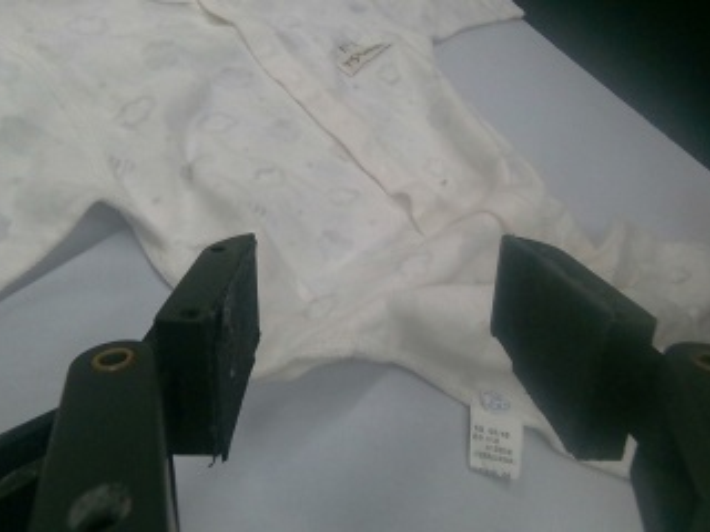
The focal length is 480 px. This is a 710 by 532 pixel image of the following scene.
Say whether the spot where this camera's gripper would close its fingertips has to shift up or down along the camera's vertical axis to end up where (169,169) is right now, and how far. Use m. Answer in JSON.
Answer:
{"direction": "up", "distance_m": 0.040}

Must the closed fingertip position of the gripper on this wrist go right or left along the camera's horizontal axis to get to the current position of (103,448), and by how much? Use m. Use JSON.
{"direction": "left", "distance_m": 0.032}

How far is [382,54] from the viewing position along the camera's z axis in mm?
292

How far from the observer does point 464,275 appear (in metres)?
0.21

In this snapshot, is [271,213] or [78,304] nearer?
[78,304]

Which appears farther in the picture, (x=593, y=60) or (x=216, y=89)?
(x=593, y=60)

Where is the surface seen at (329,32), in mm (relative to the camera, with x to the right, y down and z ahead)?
(-16, -140, 287)

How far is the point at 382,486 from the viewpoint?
0.549 feet

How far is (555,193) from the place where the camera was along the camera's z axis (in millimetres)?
309

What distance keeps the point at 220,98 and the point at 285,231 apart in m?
0.08

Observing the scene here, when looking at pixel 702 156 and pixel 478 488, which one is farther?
pixel 702 156

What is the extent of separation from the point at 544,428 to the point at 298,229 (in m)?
0.14

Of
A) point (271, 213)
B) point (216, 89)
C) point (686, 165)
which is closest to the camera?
point (271, 213)

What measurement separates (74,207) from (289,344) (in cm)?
8.9

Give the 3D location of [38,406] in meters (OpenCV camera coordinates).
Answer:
(-0.092, 0.041, 0.134)

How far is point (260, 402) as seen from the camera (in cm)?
16.3

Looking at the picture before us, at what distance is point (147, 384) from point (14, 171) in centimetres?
14.4

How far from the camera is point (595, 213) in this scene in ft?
1.04

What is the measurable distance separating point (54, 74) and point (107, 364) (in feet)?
0.58

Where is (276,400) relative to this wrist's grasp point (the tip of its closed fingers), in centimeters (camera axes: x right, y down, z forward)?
(-3.1, 4.4, 5.4)

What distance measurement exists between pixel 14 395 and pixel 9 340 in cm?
1.7

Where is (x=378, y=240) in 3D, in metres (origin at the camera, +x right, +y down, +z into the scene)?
(0.010, -0.011, 0.217)

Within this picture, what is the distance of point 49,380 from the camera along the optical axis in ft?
0.45

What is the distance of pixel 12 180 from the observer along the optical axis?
0.16 metres

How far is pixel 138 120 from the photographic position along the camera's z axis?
7.70 inches

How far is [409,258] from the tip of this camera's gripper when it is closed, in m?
0.10

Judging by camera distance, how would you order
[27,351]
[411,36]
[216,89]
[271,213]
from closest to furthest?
1. [27,351]
2. [271,213]
3. [216,89]
4. [411,36]
